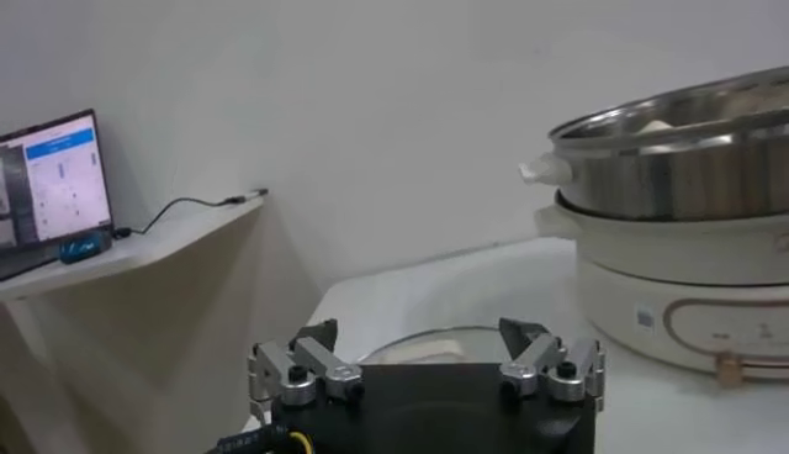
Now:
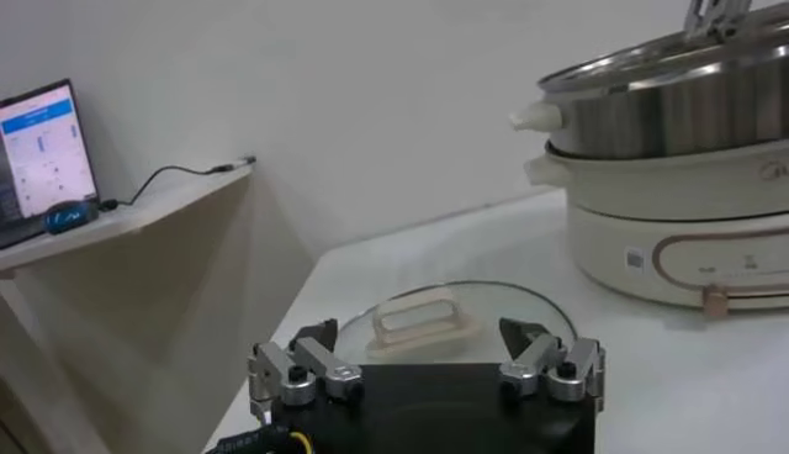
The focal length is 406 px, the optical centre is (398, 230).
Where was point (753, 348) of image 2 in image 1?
[772, 423]
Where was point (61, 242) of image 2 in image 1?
[73, 274]
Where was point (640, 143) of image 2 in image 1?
[650, 205]
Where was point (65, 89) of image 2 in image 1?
[89, 119]
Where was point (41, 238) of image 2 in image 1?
[54, 267]
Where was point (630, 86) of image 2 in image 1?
[641, 151]
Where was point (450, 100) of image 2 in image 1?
[461, 140]
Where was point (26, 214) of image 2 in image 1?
[42, 237]
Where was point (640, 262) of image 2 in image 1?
[651, 322]
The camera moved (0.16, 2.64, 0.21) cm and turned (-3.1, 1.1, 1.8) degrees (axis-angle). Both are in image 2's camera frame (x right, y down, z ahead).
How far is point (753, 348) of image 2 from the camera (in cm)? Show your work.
In image 1: (772, 423)
Lens distortion: small
Corrected for the turn = (772, 423) rotated by (3.1, -1.1, -1.8) degrees = (755, 383)
Parallax in y = 383 - 348 = 35 px
Pixels from centre = 383 - 230 = 153 px
Depth = (focal length * move down - pixels from centre * move ahead) / parallax = (406 * 2.64 - 153 * 0.21) / 35 = (1071.84 - 32.13) / 35 = 1039.71 / 35 = 29.7 cm
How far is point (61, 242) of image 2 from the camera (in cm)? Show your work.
In image 1: (73, 274)
Lens distortion: small
Corrected for the turn = (73, 274) rotated by (3.1, -1.1, -1.8) degrees = (63, 263)
Parallax in y = 263 - 242 = 21 px
Pixels from centre = 263 - 230 = 33 px
Depth = (focal length * move down - pixels from centre * move ahead) / parallax = (406 * 2.64 - 33 * 0.21) / 21 = (1071.84 - 6.93) / 21 = 1064.91 / 21 = 50.7 cm
